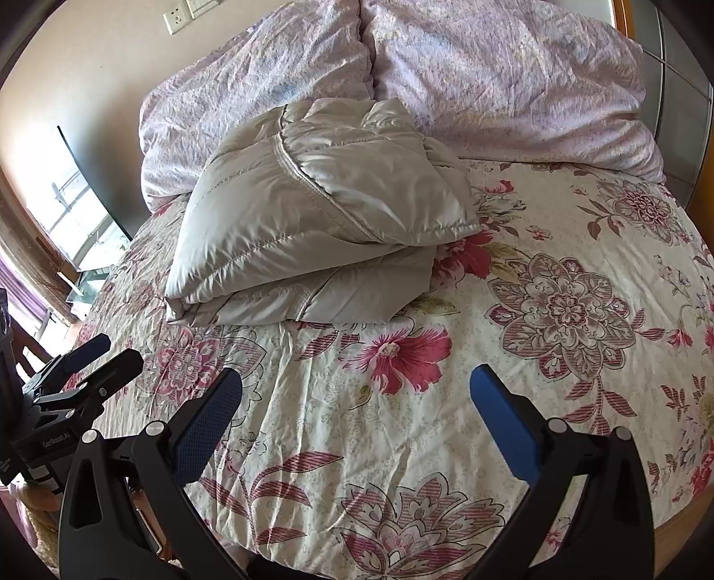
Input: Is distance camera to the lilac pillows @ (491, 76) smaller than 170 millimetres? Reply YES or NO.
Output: NO.
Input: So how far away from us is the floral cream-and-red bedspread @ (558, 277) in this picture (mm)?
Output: About 208 millimetres.
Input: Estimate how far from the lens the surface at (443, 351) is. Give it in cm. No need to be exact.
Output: About 20 centimetres.
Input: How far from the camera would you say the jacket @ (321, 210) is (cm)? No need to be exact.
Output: About 18 centimetres.
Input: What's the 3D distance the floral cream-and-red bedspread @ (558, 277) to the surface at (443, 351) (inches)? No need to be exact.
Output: About 5 inches.
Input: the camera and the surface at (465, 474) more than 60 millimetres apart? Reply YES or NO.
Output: YES.
